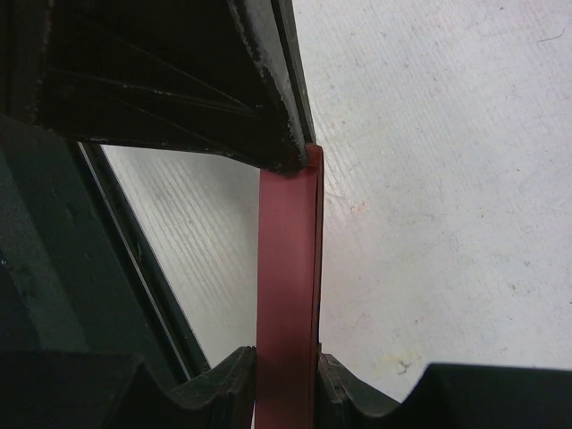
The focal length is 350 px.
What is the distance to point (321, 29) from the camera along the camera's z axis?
20.7 centimetres

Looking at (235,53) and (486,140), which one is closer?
(235,53)

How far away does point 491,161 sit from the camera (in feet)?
0.705

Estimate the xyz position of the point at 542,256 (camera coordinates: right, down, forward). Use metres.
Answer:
(0.162, 0.027, 0.218)

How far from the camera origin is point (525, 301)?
0.218m

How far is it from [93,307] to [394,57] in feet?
0.760

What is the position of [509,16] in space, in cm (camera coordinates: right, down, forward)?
(13.9, -12.1, 21.3)

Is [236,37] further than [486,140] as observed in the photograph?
No

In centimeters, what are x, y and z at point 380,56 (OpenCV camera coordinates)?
(5.8, -9.4, 21.0)

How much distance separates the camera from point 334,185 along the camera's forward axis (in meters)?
0.210

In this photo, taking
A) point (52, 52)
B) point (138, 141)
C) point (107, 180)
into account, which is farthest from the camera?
point (107, 180)

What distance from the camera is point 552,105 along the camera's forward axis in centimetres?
21.6

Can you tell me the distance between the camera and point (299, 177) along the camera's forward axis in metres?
0.118

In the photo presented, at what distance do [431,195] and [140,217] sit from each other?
17.4cm

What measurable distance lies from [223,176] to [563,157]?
0.691 feet

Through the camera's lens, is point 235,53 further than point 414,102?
No

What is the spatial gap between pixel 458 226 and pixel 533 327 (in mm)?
81

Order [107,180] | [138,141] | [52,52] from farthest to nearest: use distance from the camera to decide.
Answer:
1. [107,180]
2. [138,141]
3. [52,52]

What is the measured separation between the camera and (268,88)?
3.43 inches

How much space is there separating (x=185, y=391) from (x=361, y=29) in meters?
0.210

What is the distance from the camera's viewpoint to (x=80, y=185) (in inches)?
7.94

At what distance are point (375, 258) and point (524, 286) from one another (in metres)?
0.097

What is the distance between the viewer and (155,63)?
7.9 centimetres
